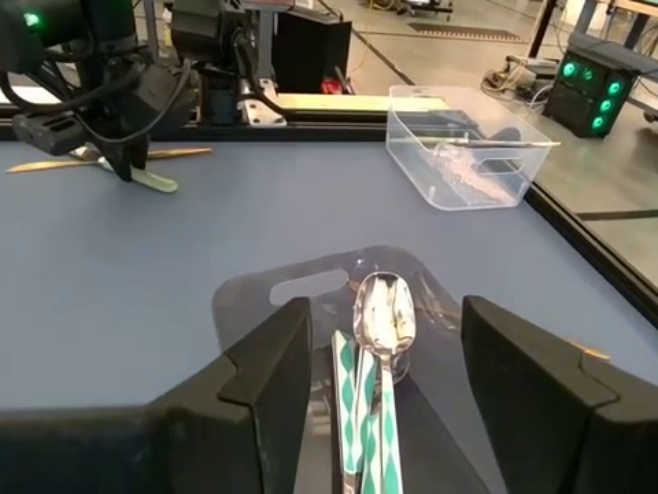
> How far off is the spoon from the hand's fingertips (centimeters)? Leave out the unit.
18.3
